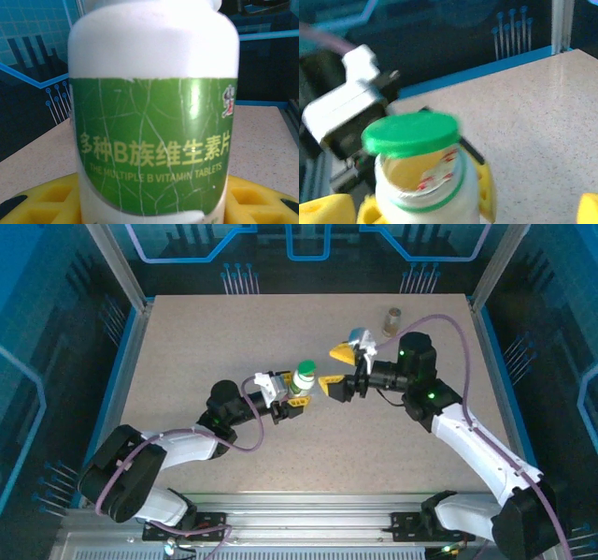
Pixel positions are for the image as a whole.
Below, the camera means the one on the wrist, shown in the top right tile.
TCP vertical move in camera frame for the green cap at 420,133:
up
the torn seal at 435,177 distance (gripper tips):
1.0 in
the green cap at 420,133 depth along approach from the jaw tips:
0.9 in
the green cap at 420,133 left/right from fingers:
left: 0.7 in
